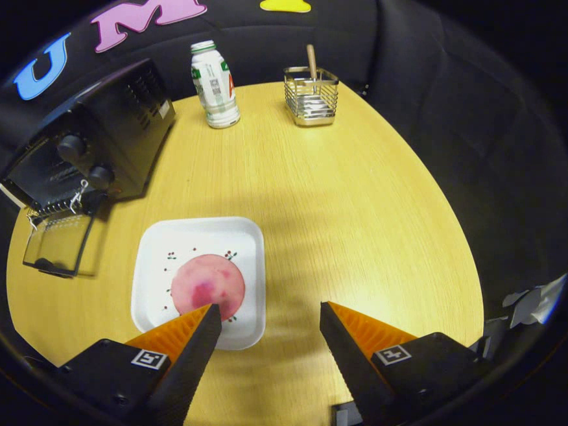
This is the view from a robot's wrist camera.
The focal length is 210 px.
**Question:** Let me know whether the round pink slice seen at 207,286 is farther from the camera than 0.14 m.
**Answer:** Yes

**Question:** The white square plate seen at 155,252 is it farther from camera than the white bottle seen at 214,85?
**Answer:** No

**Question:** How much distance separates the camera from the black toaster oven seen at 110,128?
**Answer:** 0.17 m

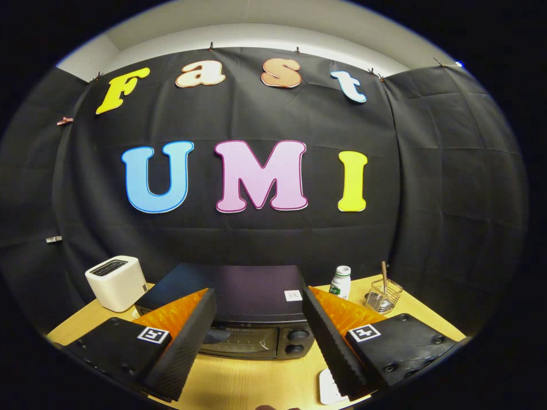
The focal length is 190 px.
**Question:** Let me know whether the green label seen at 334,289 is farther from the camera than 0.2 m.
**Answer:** Yes

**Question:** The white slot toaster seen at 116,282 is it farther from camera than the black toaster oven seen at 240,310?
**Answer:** Yes

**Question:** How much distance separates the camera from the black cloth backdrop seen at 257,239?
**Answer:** 0.72 m

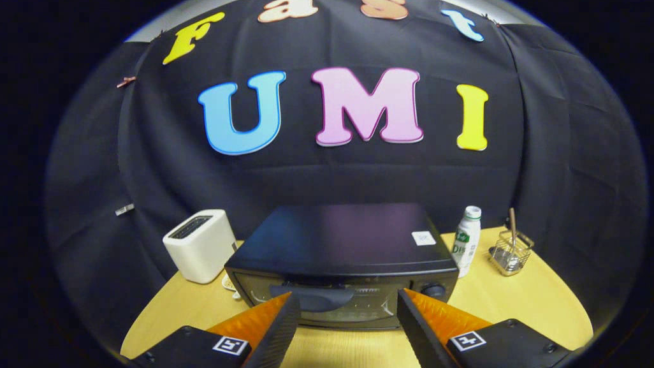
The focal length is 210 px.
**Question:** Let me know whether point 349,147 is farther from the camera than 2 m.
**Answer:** No

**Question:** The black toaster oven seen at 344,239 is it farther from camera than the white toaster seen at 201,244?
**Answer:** No

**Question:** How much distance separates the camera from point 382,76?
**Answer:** 0.63 m

